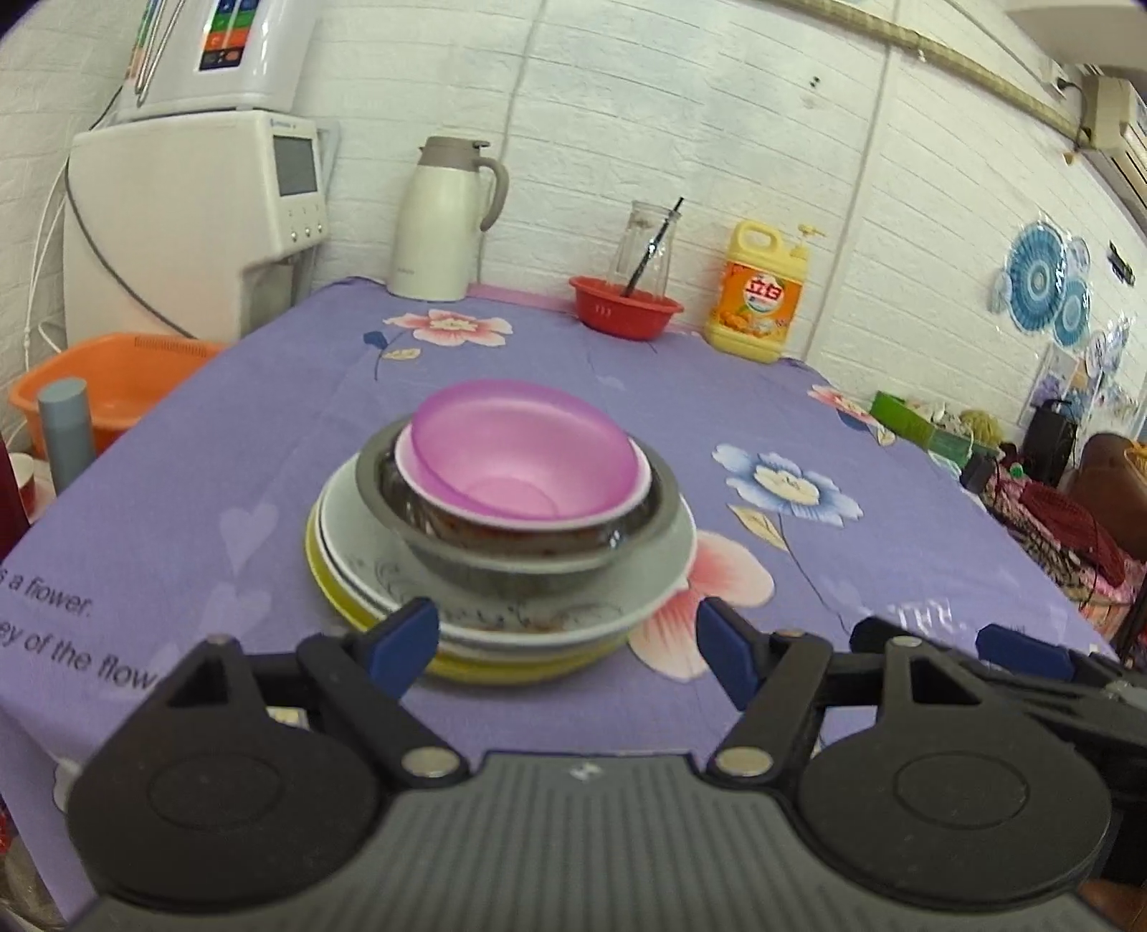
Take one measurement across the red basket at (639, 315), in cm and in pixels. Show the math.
True size ≈ 14.2 cm
Edge pixels: (576, 298), (667, 324)
Apparent size = √((667 - 576)² + (324 - 298)²) = 95 px
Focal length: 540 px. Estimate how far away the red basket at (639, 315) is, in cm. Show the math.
Distance = focal length × true size / apparent size = 540 × 14.2 / 95 = 80.7 cm
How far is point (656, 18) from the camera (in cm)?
66.1
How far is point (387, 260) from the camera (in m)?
0.823
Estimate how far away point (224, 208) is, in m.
0.525
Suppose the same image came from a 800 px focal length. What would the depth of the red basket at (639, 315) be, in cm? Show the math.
Distance = focal length × true size / apparent size = 800 × 14.2 / 95 = 119.6 cm
